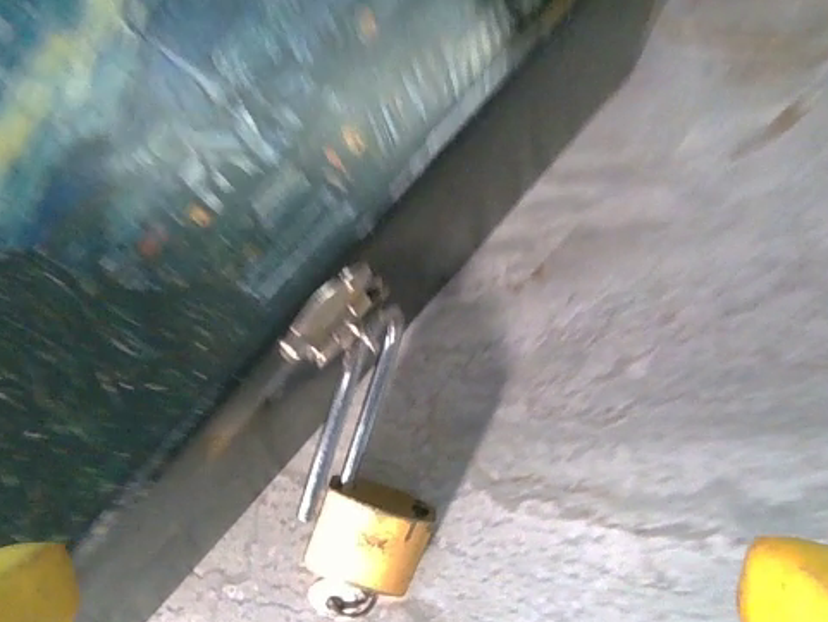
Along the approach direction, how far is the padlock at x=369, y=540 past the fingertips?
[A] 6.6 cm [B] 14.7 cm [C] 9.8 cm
[A]
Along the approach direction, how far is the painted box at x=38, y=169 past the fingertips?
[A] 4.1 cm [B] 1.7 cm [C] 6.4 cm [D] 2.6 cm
[C]
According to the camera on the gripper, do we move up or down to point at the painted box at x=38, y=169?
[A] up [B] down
[A]
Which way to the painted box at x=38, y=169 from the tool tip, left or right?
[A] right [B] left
[B]
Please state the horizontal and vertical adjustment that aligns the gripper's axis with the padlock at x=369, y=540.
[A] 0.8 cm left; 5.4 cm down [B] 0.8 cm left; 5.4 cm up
[A]
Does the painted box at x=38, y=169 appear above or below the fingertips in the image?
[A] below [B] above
[B]
